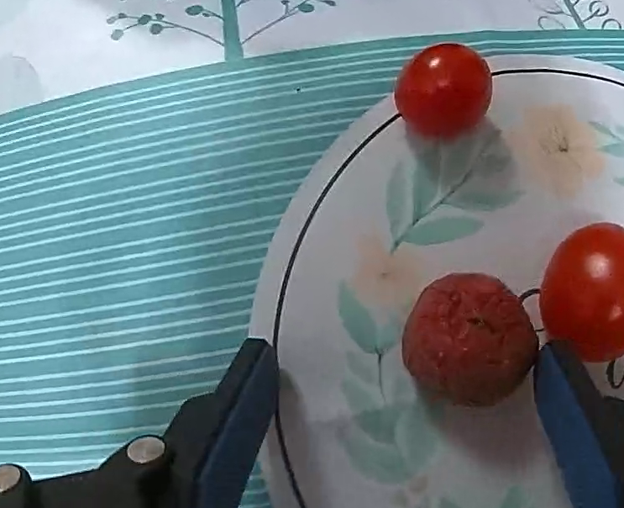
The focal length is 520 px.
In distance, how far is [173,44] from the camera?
0.16 meters

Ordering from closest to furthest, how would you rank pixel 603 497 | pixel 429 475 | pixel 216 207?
pixel 603 497
pixel 429 475
pixel 216 207

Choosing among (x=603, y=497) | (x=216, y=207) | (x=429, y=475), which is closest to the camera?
(x=603, y=497)

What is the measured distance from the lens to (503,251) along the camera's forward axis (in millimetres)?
139

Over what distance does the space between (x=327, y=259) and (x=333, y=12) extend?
0.09 meters

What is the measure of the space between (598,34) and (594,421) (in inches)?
5.98

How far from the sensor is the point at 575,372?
0.313 ft

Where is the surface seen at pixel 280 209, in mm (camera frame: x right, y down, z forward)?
(-9, -12, 143)

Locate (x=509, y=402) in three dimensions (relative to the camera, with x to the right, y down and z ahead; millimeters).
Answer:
(51, 41, 127)

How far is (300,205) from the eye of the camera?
14.4cm

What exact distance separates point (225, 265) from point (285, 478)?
0.191 feet

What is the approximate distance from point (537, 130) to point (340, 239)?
2.86 inches

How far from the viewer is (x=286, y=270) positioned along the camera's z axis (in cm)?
13.9

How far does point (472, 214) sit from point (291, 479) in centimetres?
8.8

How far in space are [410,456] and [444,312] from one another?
0.04 meters

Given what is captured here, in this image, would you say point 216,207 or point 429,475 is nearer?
point 429,475

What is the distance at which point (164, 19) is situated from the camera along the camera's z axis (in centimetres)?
16.3

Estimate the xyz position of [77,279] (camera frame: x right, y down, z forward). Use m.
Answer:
(-0.068, 0.008, 0.139)

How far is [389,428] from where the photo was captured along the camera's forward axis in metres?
0.13

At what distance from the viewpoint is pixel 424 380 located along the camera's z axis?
0.374 ft

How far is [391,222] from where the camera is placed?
14.2 centimetres

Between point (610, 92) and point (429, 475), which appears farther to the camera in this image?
point (610, 92)
